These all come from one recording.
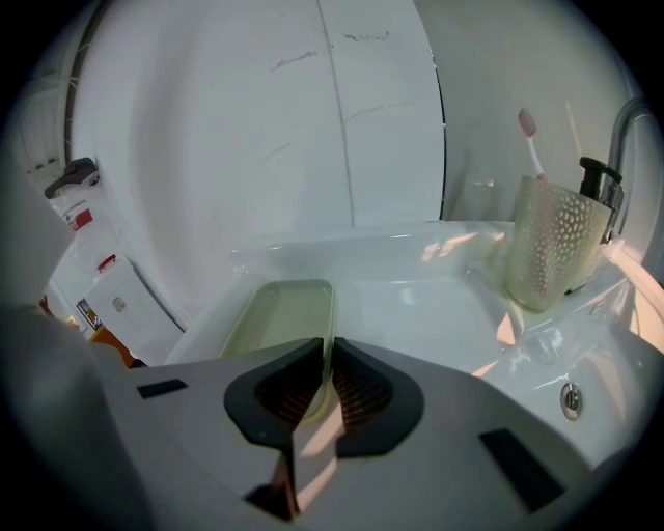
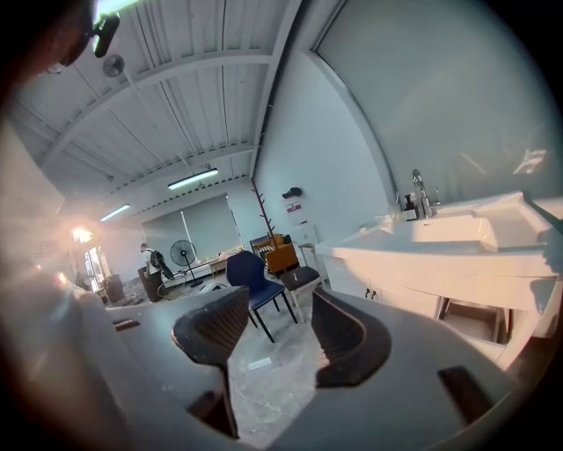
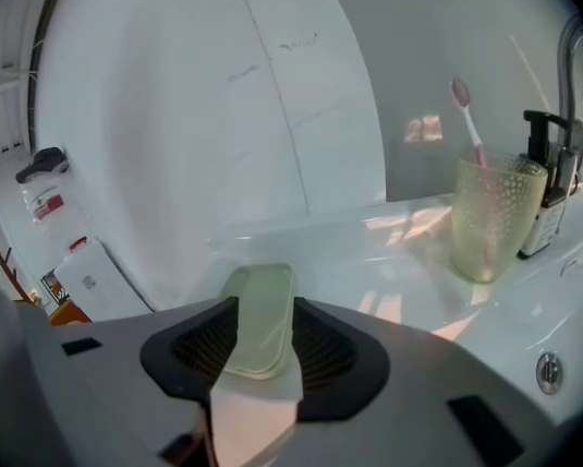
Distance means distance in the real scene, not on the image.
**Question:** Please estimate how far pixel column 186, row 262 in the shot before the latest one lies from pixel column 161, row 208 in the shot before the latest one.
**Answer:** 1957mm

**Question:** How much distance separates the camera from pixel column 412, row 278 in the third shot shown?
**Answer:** 156mm

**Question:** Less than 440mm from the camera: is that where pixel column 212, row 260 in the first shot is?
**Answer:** yep

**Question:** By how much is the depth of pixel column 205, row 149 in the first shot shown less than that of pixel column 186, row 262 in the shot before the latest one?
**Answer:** 3416mm

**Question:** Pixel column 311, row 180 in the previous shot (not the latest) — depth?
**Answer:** 1563mm

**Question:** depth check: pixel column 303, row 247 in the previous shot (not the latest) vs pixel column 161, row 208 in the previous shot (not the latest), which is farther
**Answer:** pixel column 161, row 208 in the previous shot (not the latest)

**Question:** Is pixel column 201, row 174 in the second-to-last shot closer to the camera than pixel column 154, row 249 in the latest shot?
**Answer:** nope

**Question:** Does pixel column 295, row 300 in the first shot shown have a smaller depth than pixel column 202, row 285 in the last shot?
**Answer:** yep

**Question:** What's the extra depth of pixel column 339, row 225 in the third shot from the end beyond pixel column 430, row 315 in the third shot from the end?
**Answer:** 55mm

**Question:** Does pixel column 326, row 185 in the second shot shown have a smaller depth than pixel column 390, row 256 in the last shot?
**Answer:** nope

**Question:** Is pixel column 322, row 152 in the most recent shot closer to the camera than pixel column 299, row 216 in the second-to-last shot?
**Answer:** yep

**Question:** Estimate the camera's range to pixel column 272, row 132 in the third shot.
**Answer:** 170mm

